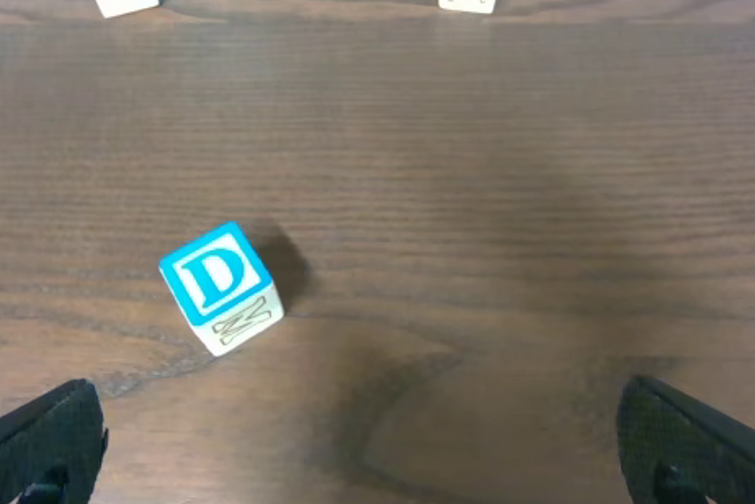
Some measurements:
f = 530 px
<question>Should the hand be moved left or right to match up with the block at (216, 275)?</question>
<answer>Left</answer>
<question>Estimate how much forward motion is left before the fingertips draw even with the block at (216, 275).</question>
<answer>~8.2 cm</answer>
